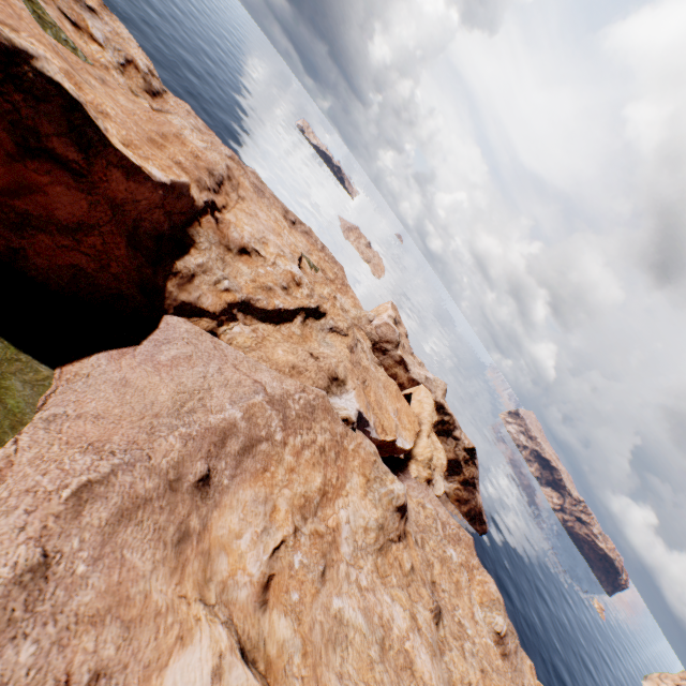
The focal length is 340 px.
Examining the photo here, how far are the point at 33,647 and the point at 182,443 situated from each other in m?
8.10

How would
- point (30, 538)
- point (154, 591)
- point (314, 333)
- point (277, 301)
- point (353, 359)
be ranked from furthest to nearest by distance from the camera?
point (353, 359)
point (314, 333)
point (277, 301)
point (154, 591)
point (30, 538)

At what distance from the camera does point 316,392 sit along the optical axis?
93.1 ft

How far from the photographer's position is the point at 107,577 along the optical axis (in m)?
11.6

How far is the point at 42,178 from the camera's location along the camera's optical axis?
50.3ft

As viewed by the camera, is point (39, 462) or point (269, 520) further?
point (269, 520)

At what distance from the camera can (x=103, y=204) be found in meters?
17.7

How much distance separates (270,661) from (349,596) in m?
7.26

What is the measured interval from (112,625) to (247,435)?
9.93m

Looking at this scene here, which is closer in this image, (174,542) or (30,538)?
(30,538)

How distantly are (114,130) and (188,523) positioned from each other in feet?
68.5

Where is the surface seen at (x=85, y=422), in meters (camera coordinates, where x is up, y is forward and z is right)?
(-3.55, 15.25, -11.46)

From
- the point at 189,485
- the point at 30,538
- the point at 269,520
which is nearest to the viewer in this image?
the point at 30,538

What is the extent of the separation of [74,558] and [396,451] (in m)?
38.4

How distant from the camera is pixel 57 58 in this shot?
1800cm

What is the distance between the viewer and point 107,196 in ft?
58.6

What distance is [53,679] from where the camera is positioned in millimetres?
9477

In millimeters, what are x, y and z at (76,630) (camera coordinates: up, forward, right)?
(-8653, 10312, -8008)

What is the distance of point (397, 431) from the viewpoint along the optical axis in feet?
153

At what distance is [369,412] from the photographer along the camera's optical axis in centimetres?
3803

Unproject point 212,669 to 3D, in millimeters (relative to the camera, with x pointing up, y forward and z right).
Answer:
(-12080, 12695, -4820)

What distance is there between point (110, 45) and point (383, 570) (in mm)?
50198

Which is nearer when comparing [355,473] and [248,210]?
[355,473]
